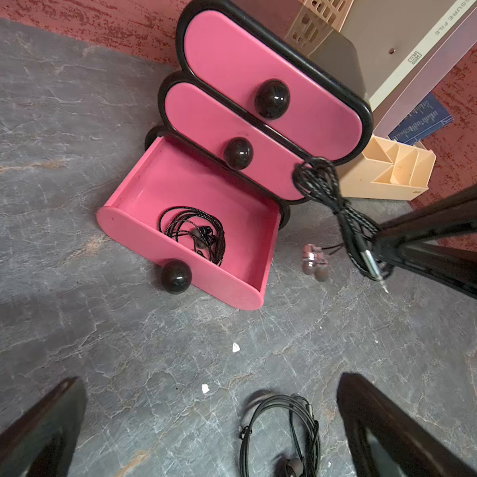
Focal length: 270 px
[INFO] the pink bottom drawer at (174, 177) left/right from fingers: Left: 0.047m
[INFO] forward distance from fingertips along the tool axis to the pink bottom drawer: 0.264m
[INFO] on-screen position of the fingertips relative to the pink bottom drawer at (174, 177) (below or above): Below
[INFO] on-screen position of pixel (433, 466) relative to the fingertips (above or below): Below
